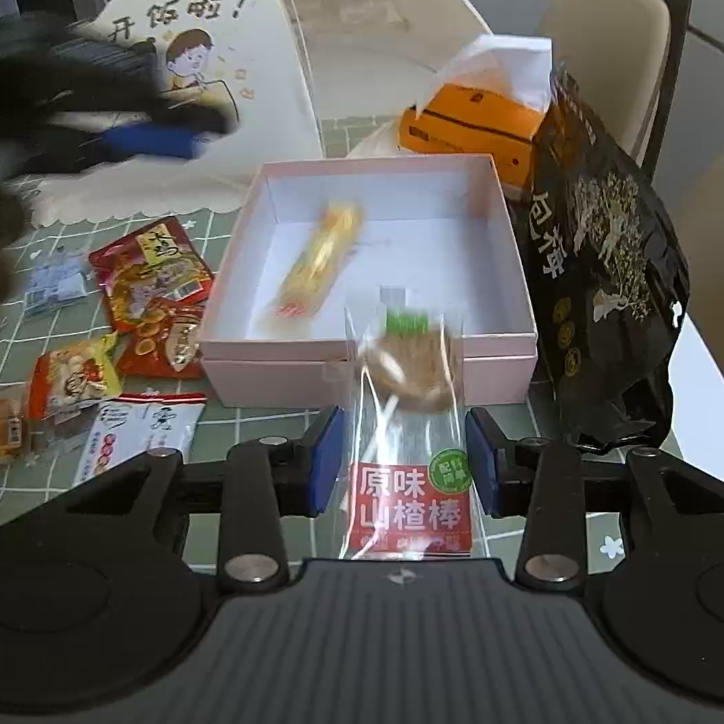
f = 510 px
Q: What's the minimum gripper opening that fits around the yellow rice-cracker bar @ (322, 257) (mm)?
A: 35 millimetres
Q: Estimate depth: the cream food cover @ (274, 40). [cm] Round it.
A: 44 centimetres
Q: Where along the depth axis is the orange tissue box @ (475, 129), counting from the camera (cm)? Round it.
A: 44 centimetres
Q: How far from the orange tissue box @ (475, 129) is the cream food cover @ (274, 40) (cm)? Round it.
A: 22 centimetres
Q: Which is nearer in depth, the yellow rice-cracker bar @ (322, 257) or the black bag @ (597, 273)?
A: the black bag
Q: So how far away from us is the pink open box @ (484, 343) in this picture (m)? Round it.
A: 0.28 metres
